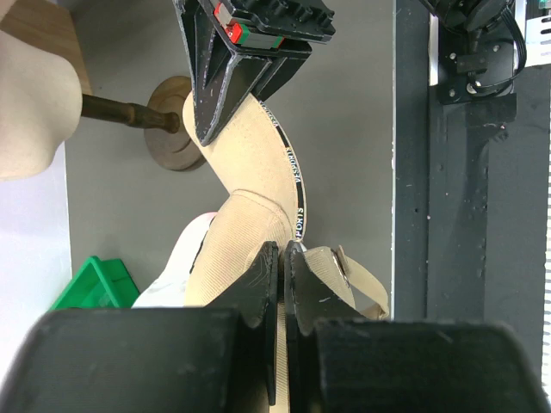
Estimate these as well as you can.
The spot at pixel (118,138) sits 65.0cm from the camera.
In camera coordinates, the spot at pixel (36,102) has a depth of 31.3cm.
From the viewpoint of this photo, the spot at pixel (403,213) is 41.3cm away.
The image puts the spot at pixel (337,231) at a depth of 45.1cm.
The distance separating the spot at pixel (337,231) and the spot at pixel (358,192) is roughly 5.9cm.
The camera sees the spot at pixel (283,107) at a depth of 47.6cm.
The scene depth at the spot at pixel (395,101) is 40.5cm.
